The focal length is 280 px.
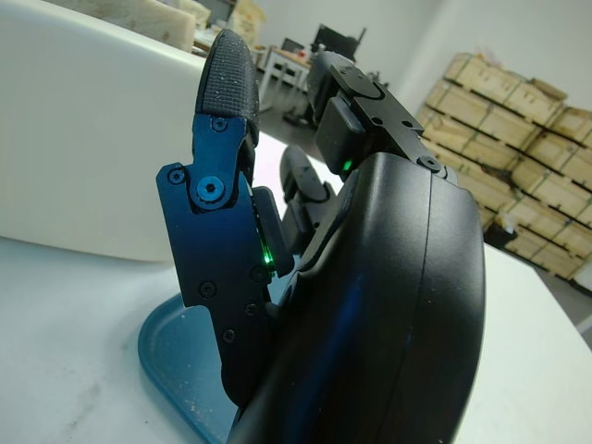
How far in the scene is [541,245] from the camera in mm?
2861

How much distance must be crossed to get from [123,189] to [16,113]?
0.066 m

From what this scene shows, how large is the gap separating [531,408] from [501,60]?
358.3 centimetres

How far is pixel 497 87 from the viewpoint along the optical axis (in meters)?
2.691

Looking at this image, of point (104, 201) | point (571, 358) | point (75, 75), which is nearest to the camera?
point (75, 75)

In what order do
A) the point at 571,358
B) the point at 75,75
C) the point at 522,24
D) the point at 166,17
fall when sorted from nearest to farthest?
the point at 75,75 → the point at 166,17 → the point at 571,358 → the point at 522,24

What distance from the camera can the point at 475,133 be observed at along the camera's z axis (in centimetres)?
286.3

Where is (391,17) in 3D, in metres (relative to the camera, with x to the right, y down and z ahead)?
(1.150, -2.241, 3.074)

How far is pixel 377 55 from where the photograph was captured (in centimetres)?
321.4

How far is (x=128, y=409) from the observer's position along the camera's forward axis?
0.155 metres

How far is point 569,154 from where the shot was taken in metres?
2.403

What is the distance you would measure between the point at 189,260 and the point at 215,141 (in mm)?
32

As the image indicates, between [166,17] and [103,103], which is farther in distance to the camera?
[166,17]

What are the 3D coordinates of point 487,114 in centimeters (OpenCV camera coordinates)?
(199.4, -104.9, 277.7)

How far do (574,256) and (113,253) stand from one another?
3.928 m

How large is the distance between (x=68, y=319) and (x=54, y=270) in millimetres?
44

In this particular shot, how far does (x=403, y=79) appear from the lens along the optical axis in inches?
124.33

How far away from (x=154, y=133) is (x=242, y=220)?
128mm

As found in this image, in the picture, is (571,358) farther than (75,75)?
Yes

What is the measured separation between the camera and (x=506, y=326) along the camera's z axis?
393 mm

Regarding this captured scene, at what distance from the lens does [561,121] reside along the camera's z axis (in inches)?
98.46

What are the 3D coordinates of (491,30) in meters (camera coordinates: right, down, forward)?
(2.039, -1.883, 2.736)

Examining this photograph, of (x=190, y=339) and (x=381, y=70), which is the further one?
(x=381, y=70)
